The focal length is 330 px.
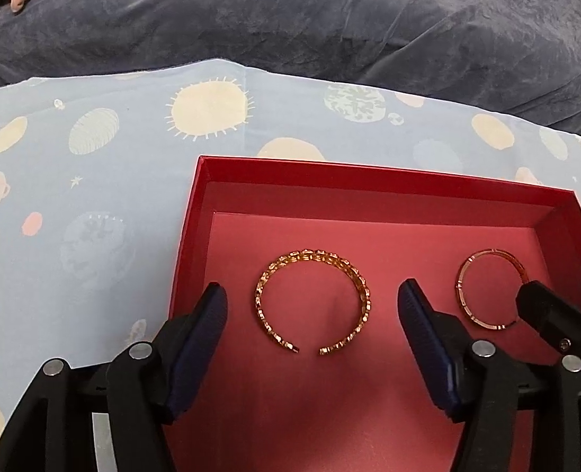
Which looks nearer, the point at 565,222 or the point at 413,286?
the point at 413,286

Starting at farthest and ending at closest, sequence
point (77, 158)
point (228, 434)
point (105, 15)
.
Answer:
point (105, 15)
point (77, 158)
point (228, 434)

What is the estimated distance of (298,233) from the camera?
7.27 inches

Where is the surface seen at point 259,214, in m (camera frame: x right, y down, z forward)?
(-0.018, -0.012, 0.185)

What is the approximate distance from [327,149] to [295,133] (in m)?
0.03

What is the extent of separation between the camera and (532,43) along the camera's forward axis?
0.54 m

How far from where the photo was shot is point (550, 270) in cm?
18.1

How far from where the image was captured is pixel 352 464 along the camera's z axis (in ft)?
0.43

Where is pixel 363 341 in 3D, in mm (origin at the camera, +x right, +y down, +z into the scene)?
(37, 55, 160)

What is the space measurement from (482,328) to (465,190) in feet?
0.27

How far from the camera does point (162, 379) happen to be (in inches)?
2.87

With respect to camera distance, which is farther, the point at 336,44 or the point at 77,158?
the point at 336,44

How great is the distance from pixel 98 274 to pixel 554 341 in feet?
0.72

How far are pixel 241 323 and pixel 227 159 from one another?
0.265 ft

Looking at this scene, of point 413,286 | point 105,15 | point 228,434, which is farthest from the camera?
point 105,15

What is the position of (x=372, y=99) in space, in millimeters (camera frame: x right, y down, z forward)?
(68, -112, 247)

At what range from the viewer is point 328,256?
17.6 cm

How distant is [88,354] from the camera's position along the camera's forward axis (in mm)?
142

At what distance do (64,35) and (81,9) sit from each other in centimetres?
7.0

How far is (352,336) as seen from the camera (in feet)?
0.52

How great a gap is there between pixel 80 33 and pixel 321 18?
0.52 metres

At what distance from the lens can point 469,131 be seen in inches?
9.70
